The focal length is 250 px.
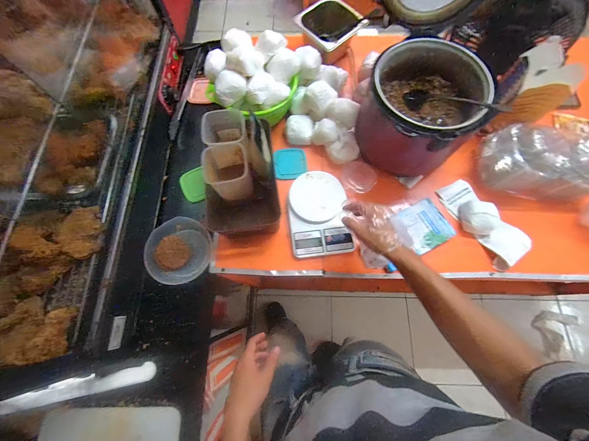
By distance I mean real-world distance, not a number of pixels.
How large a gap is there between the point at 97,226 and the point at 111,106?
0.307 metres

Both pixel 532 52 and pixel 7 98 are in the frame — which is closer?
pixel 7 98

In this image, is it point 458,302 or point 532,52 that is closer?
point 458,302

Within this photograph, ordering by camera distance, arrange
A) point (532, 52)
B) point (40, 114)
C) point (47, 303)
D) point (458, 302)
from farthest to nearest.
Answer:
point (532, 52)
point (47, 303)
point (40, 114)
point (458, 302)

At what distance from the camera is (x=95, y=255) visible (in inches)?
19.06

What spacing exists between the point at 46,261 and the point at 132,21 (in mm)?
603

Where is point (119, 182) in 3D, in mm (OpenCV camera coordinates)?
(-375, -83, 538)

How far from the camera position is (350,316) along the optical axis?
132.4cm

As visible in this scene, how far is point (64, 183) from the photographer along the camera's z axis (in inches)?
20.15

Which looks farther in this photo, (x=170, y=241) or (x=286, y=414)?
(x=170, y=241)

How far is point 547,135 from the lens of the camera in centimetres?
56.3

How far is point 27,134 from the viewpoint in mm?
395

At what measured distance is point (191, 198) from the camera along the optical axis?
2.228 ft

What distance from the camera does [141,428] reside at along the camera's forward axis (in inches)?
20.05

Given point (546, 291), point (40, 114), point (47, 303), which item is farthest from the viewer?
point (546, 291)

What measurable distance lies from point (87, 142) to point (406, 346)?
4.619 feet

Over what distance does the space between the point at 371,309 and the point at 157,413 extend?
1027mm

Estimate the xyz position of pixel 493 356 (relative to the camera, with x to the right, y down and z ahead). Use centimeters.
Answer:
(25.8, 17.7, 32.6)

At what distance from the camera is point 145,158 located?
2.075 feet

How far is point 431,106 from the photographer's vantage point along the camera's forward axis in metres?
0.610

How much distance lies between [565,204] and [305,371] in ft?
2.683

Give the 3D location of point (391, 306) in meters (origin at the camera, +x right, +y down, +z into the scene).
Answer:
(0.479, 0.424, 1.240)

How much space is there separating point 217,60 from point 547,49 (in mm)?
801
